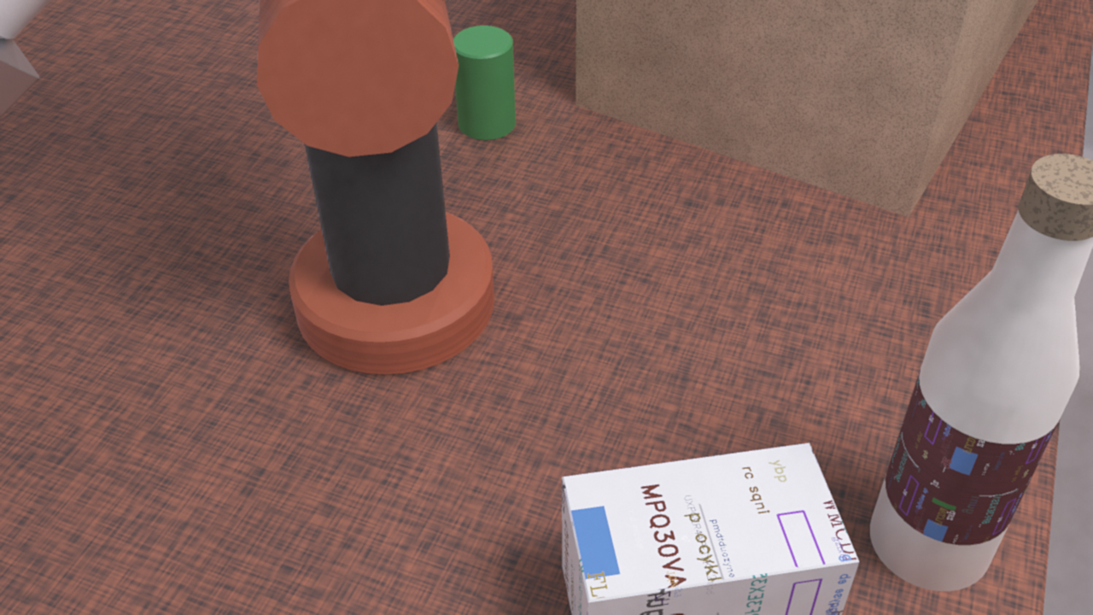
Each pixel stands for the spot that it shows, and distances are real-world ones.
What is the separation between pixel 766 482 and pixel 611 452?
0.126m

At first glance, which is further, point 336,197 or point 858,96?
point 858,96

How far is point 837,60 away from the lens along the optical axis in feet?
2.312

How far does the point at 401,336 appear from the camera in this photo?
63.0cm

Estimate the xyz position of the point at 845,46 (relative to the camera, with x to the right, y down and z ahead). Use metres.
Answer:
(0.187, -0.163, 0.696)

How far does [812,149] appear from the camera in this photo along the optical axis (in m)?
0.757

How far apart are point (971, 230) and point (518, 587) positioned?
0.398 meters

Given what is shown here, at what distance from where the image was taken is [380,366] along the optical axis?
64.3 cm

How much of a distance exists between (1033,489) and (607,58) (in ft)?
1.345

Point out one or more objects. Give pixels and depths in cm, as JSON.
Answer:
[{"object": "cylinder", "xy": [485, 82], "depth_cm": 78.1}, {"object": "bottle", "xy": [990, 391], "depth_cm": 45.0}]

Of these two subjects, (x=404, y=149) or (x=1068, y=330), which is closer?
(x=1068, y=330)

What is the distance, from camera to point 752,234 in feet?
2.421

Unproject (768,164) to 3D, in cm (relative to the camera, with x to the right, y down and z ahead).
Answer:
(15.6, -10.1, 78.5)

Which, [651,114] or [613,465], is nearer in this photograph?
[613,465]

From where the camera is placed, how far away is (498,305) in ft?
2.274

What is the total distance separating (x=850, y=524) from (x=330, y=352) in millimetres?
305

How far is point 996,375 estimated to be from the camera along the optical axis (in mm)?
446

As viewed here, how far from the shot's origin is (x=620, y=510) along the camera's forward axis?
1.611ft
